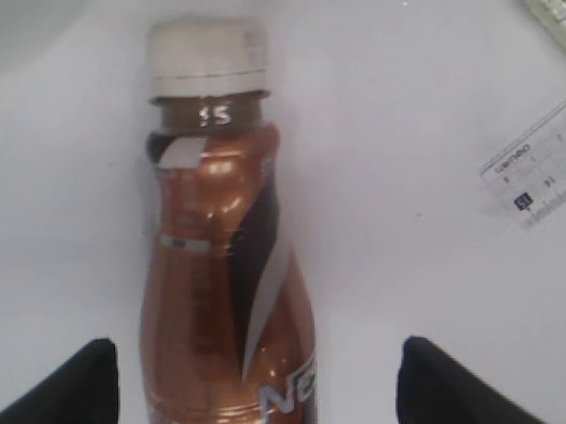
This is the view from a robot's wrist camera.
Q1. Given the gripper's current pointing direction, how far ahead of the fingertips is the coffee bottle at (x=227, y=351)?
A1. 2.1 centimetres

